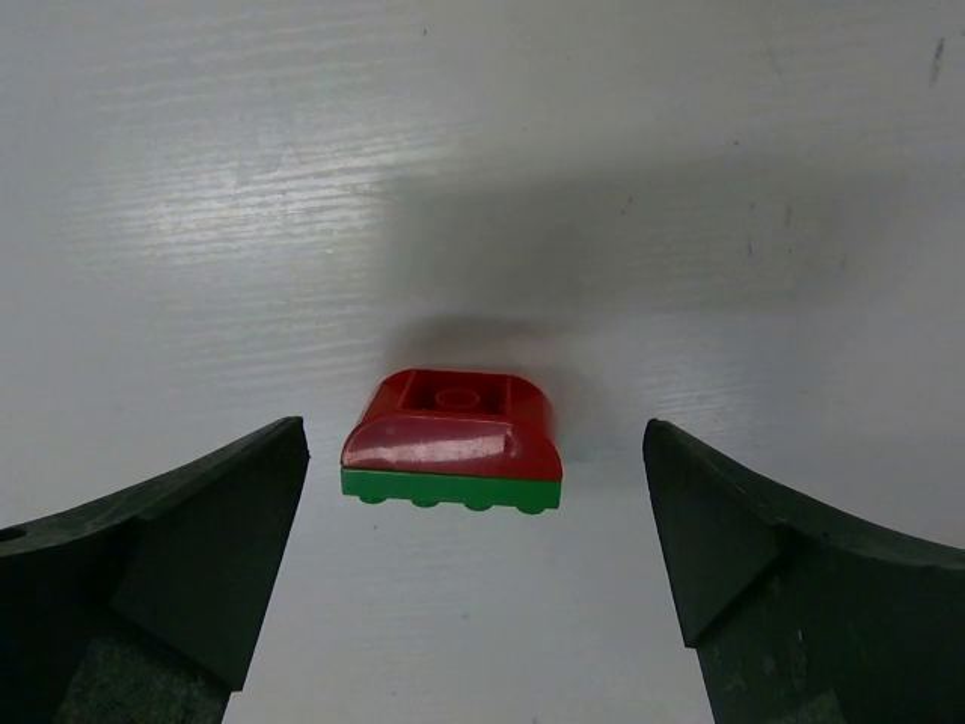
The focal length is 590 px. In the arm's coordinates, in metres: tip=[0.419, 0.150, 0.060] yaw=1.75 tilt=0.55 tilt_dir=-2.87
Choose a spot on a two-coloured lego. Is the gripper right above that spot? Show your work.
Two-coloured lego: pixel (453, 442)
Where the gripper would land: (477, 410)
Offset right in the image: about -0.007 m
Offset up in the image: about -0.008 m
Image right, in the arm's axes = (cos(yaw), sin(yaw)) = (cos(1.75), sin(1.75)) = (-0.178, 0.984)
Image up, in the arm's axes = (-sin(yaw), cos(yaw)) = (-0.984, -0.178)
Move = offset right * image right + offset up * image up = -0.007 * (-0.178, 0.984) + (-0.008) * (-0.984, -0.178) = (0.009, -0.005) m
Goal = tip + move = (0.419, 0.150) + (0.009, -0.005) = (0.428, 0.145) m
Length of the move = sqrt(0.009^2 + (-0.005)^2) = 0.010 m
Lined up (within 0.02 m)? 0.010 < 0.02, so yes
